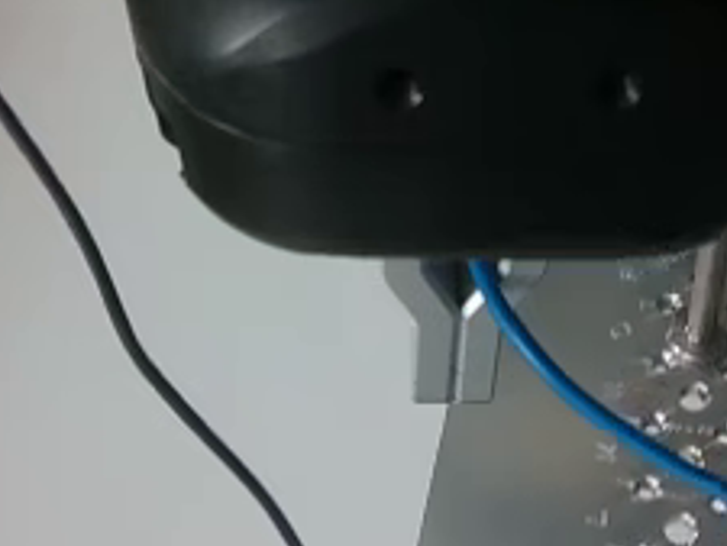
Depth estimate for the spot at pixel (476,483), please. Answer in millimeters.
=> ~290 millimeters
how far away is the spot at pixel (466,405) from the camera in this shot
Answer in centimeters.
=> ~30.2 centimeters
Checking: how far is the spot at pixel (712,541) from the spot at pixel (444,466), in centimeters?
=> ~7.9 centimeters
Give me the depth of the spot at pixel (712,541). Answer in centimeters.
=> ~26.7 centimeters
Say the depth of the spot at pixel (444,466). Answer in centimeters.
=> ~29.5 centimeters
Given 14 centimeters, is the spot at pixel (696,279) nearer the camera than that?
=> No
